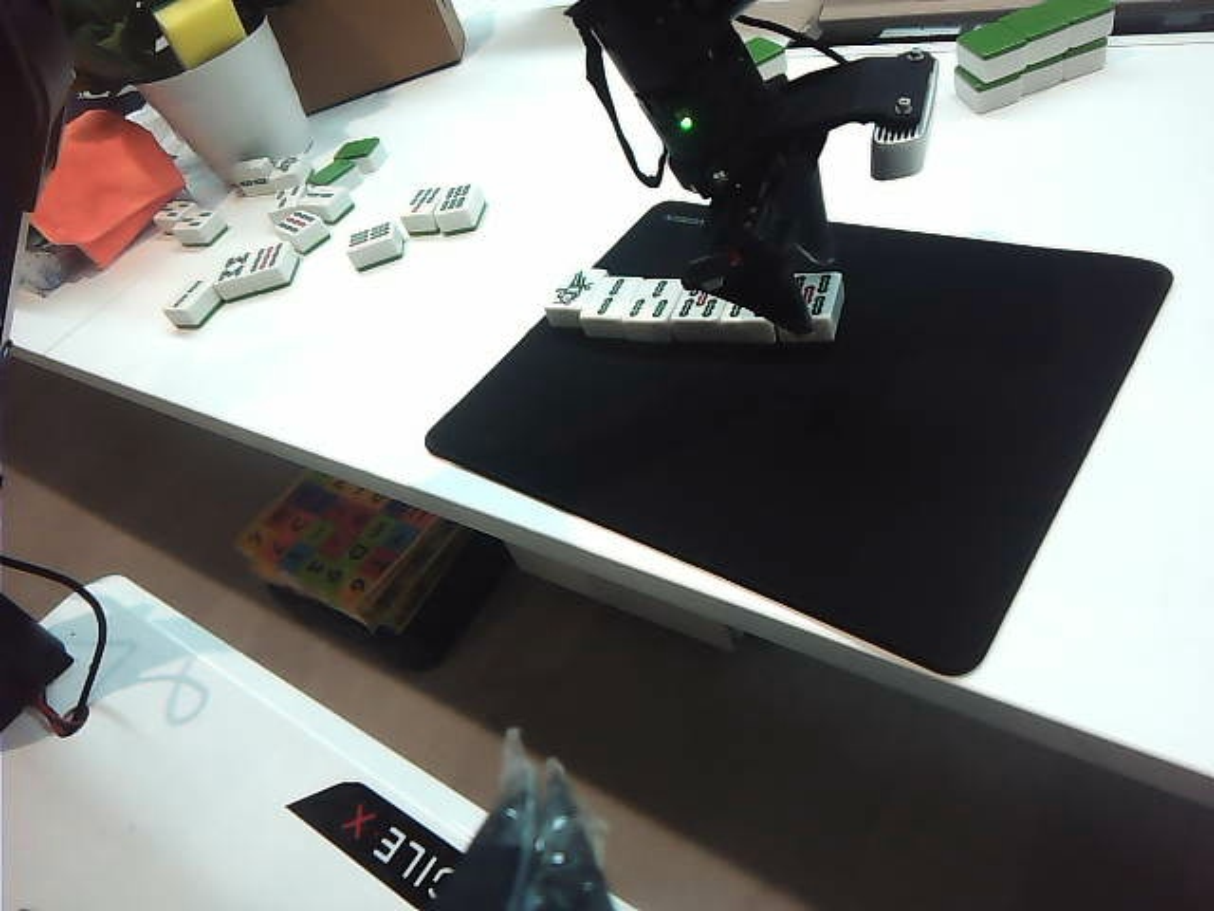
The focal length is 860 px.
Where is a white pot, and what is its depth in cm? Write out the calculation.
Position in the image: (234, 105)
Endpoints: (182, 138), (292, 82)
Size in pixels = sqrt((292 - 182)^2 + (138 - 82)^2) = 123 px
Actual size: about 13.3 cm
Depth = focal length * actual size / size in pixels = 860 * 13.3 / 123 = 93.0 cm
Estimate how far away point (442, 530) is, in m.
1.377
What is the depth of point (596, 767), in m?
1.196
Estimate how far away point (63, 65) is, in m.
0.380
